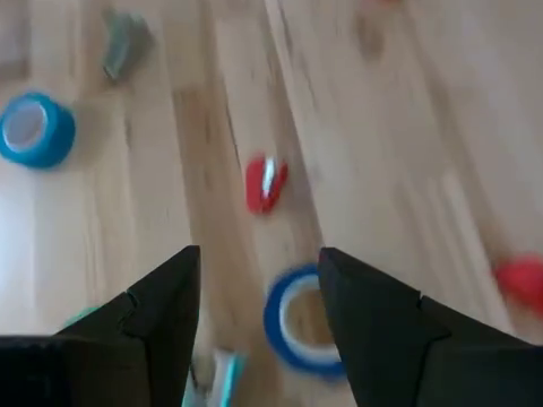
Prompt: how far r the fingers from the blue tape roll near [315, 361]
Response: 4.6 inches

